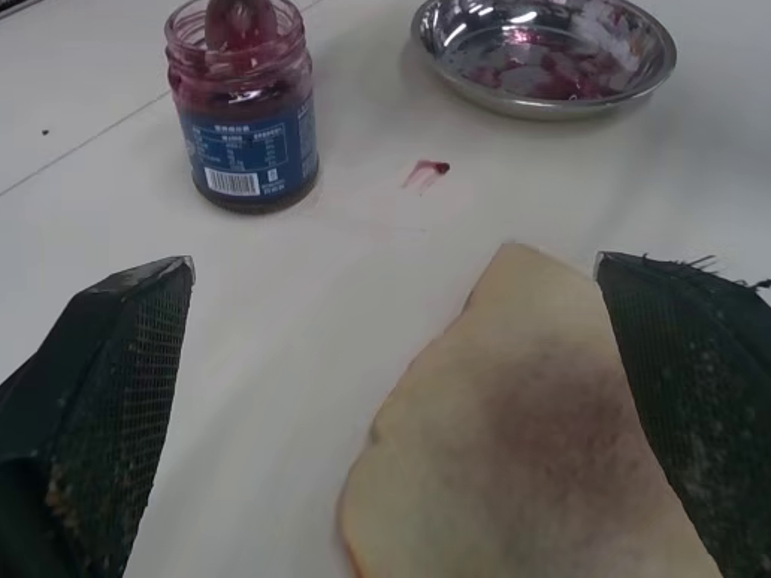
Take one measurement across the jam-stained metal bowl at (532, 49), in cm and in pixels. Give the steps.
Actual size ≈ 13.3 cm
Opposite edges: (423, 49), (676, 49)
Size in pixels = 676 - 423 = 253 px
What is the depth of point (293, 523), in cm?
17.6
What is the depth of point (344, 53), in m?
0.365
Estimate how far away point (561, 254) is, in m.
0.247
